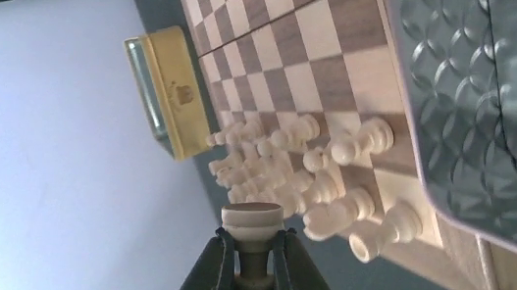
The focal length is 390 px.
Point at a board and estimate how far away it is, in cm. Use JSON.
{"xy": [286, 14], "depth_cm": 21.7}
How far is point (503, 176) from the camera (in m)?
0.14
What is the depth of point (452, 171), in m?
0.13
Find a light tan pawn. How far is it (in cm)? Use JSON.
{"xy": [401, 224], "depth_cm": 17.3}
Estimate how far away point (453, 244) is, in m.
0.16
